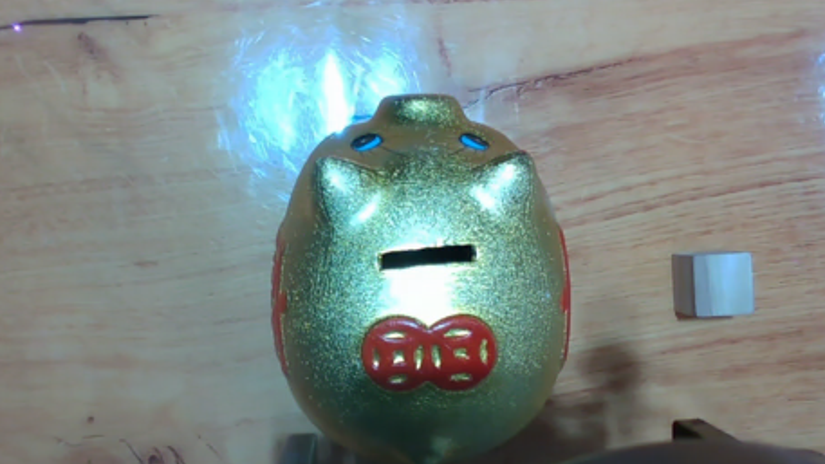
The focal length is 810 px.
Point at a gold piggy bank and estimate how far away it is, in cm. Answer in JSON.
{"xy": [421, 268], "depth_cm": 30.8}
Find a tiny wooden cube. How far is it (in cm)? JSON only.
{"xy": [710, 273], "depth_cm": 39.5}
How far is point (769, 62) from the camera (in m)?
0.42
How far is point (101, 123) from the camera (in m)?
0.42
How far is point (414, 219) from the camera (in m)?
0.31
